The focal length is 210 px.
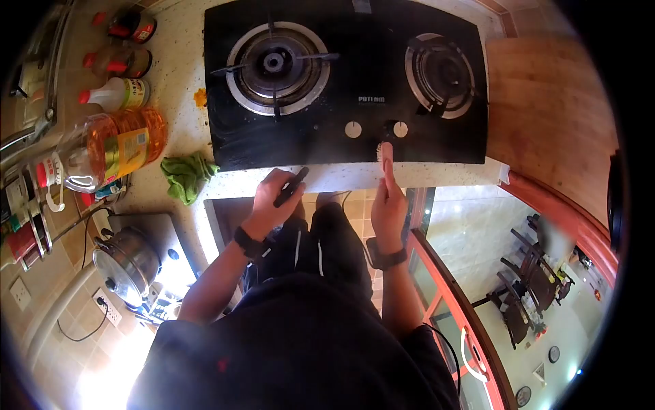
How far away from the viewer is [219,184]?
49.5 cm

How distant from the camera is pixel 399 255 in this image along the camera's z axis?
374 mm

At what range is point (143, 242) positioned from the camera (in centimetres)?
48.6

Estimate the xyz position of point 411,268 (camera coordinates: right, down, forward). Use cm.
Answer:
(78.7, 48.4, 136.6)

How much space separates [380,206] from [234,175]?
339 millimetres

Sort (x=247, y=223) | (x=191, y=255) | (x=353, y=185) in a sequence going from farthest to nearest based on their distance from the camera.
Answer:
(x=191, y=255), (x=353, y=185), (x=247, y=223)

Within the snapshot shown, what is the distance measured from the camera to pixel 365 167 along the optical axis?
47.1 centimetres

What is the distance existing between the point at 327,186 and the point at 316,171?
4.6 cm

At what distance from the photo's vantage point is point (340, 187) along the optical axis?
0.49 m

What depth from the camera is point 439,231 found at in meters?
1.41

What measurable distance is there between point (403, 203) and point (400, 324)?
23.6cm

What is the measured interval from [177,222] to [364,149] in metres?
0.56

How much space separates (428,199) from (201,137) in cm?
142.8

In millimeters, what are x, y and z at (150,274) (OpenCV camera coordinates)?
(-480, 220, 490)

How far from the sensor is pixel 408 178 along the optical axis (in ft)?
1.57

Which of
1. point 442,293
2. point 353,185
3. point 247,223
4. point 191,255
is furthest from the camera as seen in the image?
point 442,293

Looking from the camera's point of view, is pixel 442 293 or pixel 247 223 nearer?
pixel 247 223

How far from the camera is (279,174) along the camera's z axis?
40.3 cm

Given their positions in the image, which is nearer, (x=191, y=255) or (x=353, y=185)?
(x=353, y=185)

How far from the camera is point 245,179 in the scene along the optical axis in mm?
485

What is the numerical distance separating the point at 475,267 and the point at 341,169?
222.6 centimetres

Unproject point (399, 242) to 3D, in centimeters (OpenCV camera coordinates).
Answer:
(18.8, 7.8, 38.4)
